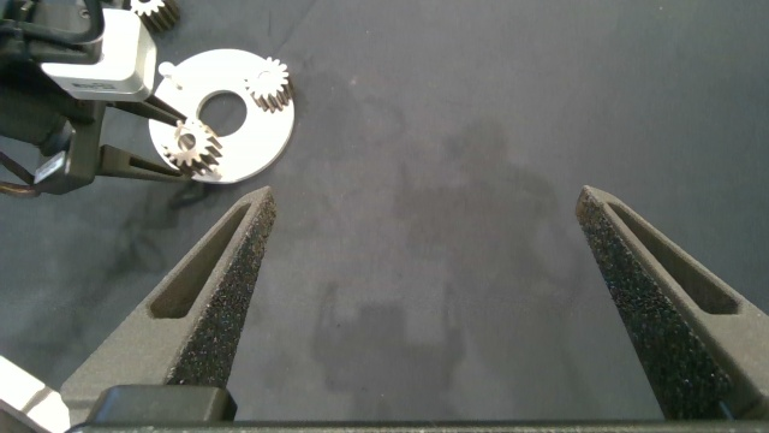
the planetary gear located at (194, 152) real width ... 4.4 centimetres.
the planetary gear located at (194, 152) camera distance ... 34.9 centimetres.
